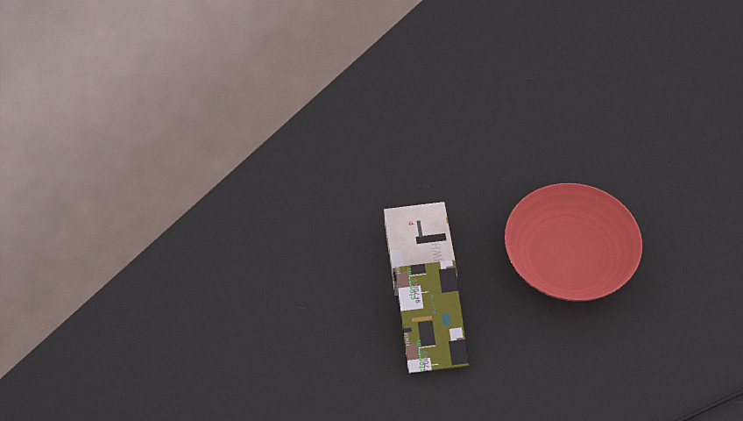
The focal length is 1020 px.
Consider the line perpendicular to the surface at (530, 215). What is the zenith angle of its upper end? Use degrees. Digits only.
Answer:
46
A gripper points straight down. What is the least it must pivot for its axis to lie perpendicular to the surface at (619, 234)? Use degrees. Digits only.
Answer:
44
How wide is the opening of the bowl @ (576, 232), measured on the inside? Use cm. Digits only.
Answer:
10.5
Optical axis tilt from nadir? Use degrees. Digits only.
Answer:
33
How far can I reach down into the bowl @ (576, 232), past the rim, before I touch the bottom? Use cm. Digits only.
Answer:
2.6
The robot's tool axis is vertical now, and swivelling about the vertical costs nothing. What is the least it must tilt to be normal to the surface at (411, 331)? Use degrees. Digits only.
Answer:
20
